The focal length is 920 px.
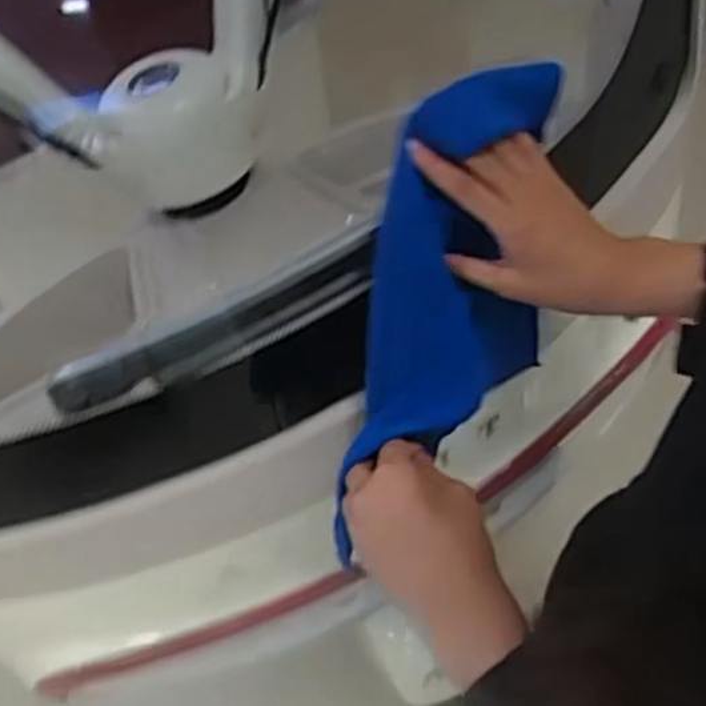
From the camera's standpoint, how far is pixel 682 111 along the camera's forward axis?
72.6 cm

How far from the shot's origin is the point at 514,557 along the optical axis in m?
0.95

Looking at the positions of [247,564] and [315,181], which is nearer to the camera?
[247,564]

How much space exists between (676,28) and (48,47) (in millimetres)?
1168

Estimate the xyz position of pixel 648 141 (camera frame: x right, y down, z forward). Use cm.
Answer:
(23.3, -16.7, 72.3)

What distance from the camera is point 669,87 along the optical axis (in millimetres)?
711

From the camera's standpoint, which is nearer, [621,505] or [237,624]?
[621,505]

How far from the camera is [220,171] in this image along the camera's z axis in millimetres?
874

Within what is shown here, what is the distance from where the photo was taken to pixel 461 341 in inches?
24.26

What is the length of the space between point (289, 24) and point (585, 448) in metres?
0.79

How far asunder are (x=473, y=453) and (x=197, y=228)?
1.143 ft

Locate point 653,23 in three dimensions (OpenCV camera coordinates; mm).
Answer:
(222, -243, 676)

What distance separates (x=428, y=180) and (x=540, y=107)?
0.09 meters

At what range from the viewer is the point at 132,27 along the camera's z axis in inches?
60.59

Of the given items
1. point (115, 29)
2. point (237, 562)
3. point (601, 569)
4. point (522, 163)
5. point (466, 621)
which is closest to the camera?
point (466, 621)

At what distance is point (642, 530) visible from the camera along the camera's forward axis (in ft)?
2.08

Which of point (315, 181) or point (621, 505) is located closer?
point (621, 505)

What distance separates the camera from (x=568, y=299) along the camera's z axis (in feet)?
1.90

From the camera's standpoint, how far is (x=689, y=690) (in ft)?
1.98

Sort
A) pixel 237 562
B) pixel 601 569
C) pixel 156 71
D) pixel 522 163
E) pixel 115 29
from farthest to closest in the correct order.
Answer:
pixel 115 29 > pixel 156 71 > pixel 237 562 > pixel 601 569 > pixel 522 163

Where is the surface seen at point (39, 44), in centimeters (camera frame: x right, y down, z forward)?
(-51.8, -50.9, 153.0)

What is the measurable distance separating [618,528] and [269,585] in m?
0.28

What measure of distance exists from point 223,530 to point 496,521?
285 millimetres
